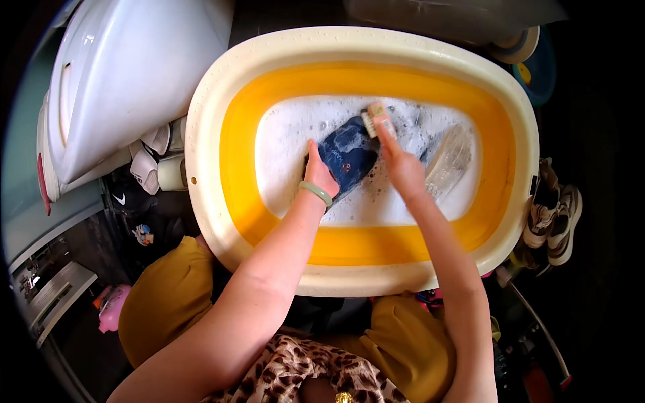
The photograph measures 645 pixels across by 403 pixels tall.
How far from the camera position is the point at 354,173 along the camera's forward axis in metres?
0.452

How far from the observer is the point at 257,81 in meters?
0.300

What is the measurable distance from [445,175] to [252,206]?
0.472 meters

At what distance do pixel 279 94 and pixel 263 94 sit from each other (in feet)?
0.119

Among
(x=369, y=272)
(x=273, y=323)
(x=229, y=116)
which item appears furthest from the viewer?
(x=369, y=272)

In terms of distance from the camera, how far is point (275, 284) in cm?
25.9

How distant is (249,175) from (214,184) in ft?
0.357

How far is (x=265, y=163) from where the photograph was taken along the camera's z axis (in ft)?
1.507

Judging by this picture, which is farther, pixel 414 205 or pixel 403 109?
pixel 403 109

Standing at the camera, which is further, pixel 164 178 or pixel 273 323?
pixel 164 178

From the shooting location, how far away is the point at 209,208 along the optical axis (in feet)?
1.113

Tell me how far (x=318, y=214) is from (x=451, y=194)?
1.155 feet

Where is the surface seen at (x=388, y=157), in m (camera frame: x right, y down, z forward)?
(0.152, -0.087, 0.398)

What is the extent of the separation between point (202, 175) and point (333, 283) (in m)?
0.311

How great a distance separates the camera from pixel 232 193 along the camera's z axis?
403 millimetres

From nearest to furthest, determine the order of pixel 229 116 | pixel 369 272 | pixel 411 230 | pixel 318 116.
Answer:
pixel 229 116 → pixel 369 272 → pixel 318 116 → pixel 411 230

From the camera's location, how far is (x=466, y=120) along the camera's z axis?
39.2 centimetres

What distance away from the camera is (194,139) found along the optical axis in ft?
0.972

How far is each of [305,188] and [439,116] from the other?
0.369 metres

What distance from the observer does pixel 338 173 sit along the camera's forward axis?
44.3 centimetres

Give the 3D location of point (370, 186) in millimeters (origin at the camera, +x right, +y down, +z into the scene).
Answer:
(133, -32, 477)

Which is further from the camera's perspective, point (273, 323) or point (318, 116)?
point (318, 116)

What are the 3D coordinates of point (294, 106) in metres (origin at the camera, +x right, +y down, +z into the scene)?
(-0.044, -0.206, 0.420)
